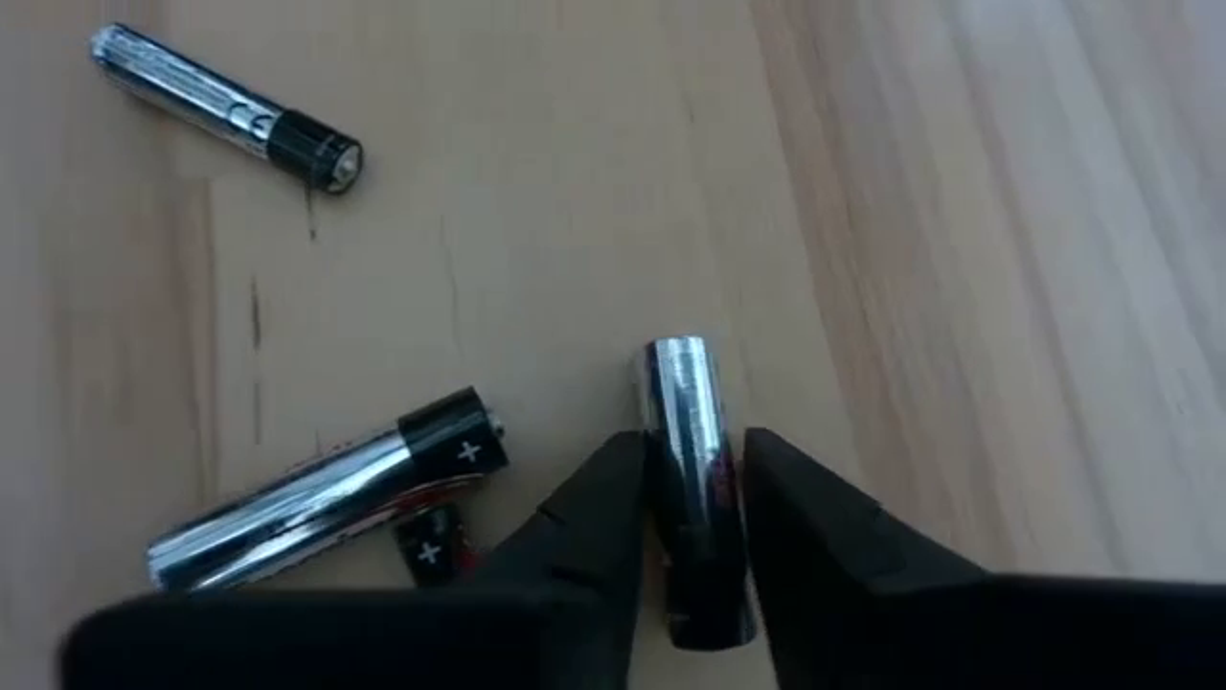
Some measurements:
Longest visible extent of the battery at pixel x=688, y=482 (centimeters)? Taking its longest dimension, the battery at pixel x=688, y=482 measures about 4.4 centimeters.
